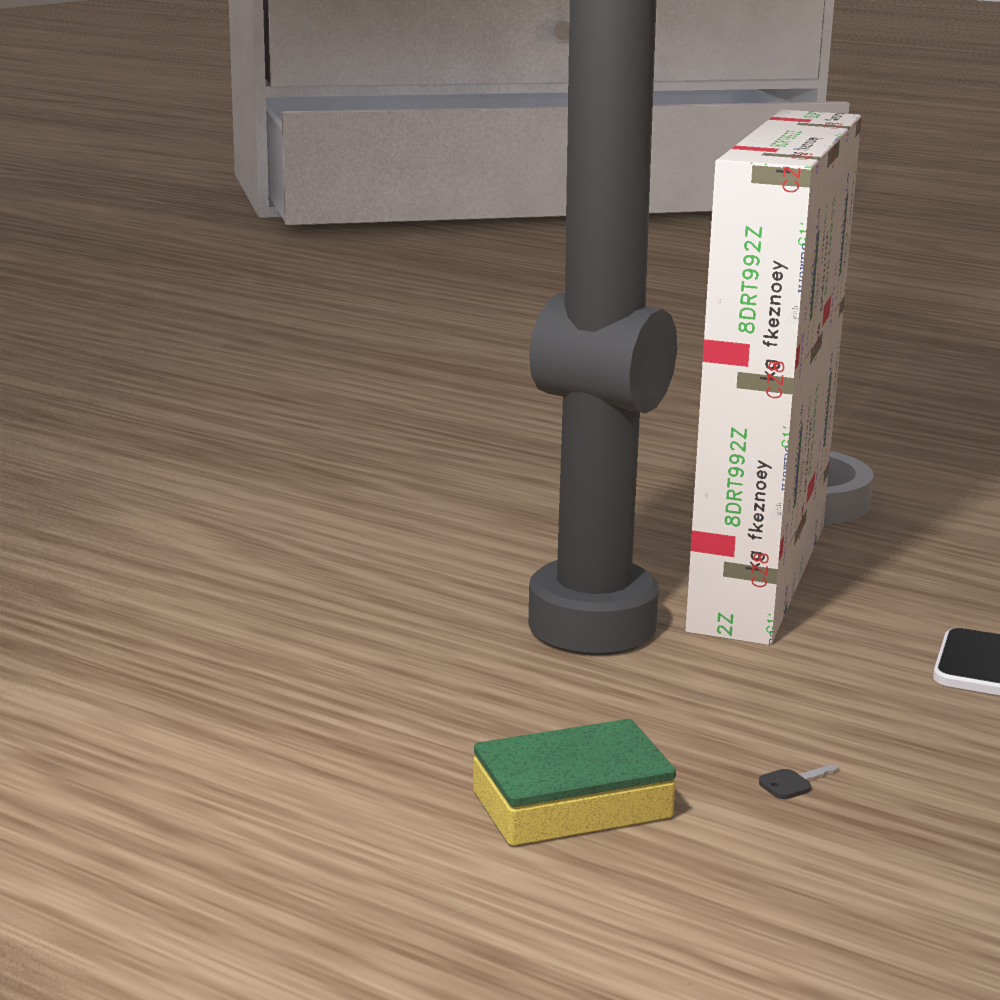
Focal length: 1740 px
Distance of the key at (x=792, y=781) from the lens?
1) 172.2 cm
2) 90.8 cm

2) 90.8 cm

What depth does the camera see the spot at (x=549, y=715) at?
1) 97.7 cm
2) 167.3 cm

1) 97.7 cm

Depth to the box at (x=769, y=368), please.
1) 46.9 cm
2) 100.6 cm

2) 100.6 cm

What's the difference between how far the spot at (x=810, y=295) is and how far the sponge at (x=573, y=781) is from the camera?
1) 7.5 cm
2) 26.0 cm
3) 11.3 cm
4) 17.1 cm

4) 17.1 cm

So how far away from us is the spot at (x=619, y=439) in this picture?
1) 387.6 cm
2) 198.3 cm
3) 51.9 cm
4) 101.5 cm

4) 101.5 cm

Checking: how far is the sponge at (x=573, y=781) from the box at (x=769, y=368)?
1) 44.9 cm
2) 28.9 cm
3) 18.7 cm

2) 28.9 cm

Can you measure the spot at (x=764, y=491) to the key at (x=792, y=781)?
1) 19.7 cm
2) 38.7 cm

1) 19.7 cm

